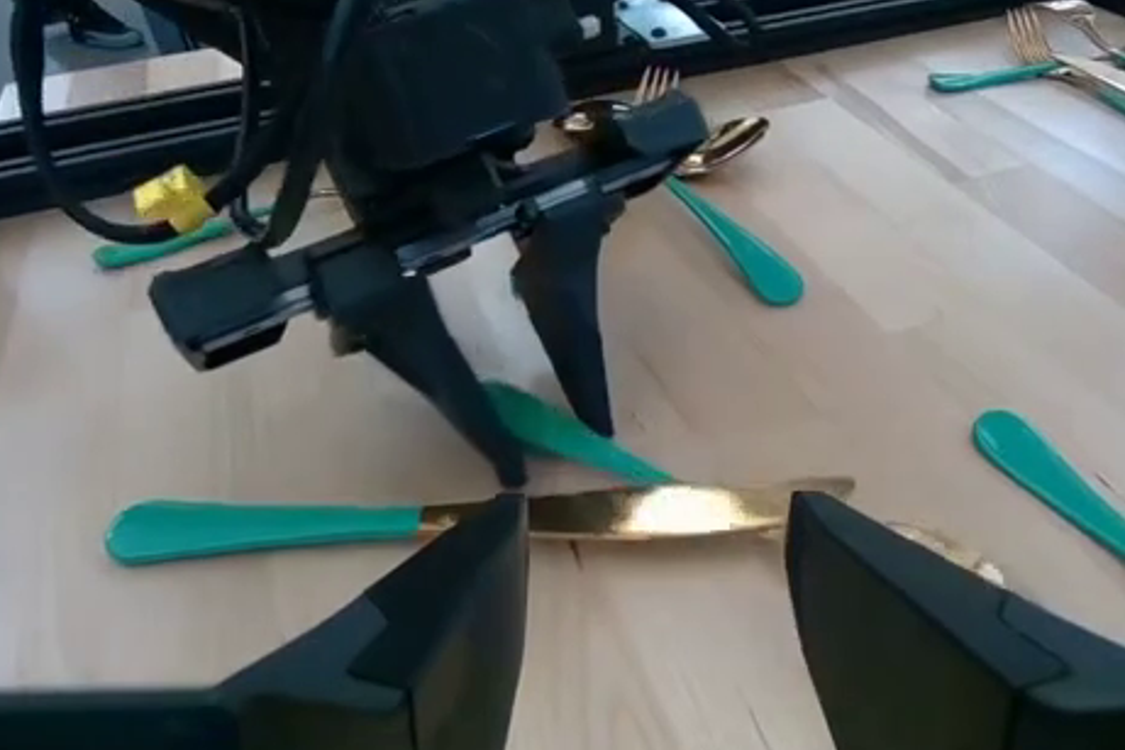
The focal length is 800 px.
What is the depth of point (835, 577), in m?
0.091
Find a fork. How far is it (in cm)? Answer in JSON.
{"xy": [774, 282], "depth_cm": 32.7}
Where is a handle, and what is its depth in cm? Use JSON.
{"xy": [162, 528], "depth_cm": 24.7}
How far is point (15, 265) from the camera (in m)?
0.366
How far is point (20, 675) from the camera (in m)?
0.217
